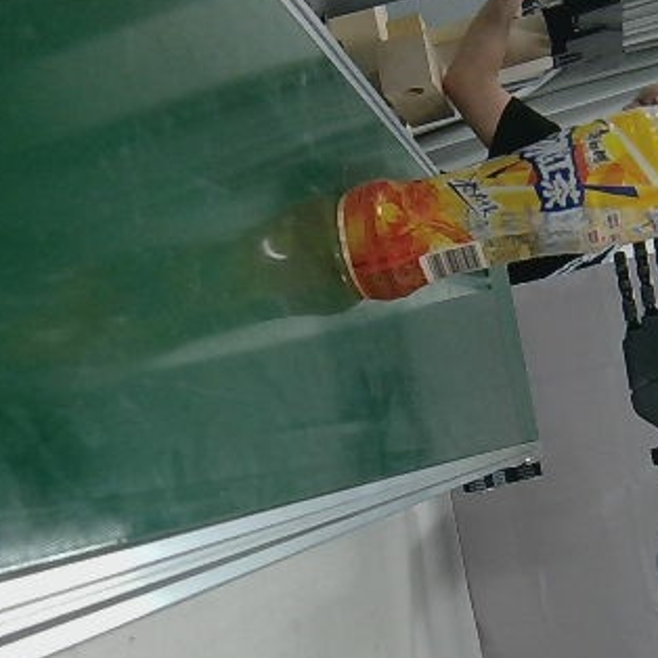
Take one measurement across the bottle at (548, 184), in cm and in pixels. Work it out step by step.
Actual span ≈ 6.1 cm
Opposite edges: (537, 144), (567, 253)
Span in the image = √((567 − 537)² + (253 − 144)²) = 113 px
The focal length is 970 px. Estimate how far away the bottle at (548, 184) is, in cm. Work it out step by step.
Depth = focal length × actual span ÷ span in the image = 970 × 6.1 ÷ 113 = 52.4 cm
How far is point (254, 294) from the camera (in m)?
0.362
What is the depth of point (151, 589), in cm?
24.8
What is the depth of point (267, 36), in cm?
44.0
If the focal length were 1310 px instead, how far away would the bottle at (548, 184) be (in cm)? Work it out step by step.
Depth = focal length × actual span ÷ span in the image = 1310 × 6.1 ÷ 113 = 70.7 cm
